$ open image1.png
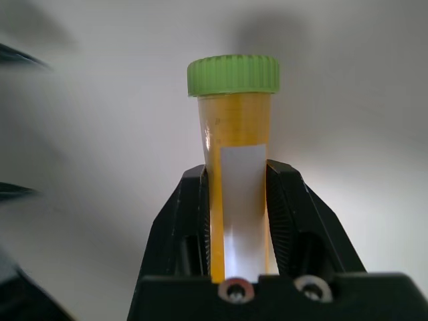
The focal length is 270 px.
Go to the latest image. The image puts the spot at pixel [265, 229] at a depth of 10.1 cm.
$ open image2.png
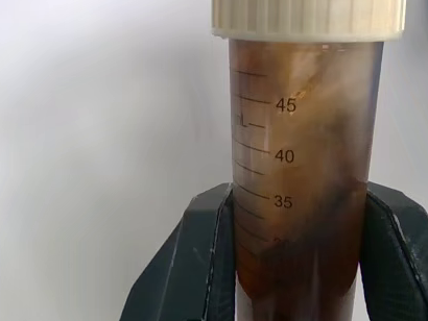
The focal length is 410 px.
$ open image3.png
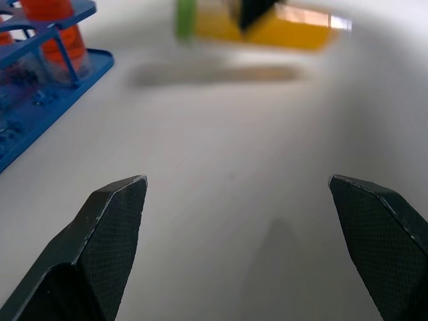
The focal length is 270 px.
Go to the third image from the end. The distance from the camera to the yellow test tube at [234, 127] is 8.5 cm.
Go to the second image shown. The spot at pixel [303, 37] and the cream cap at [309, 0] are 0.6 cm apart.
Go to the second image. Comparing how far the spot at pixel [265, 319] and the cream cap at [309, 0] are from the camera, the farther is the spot at pixel [265, 319].
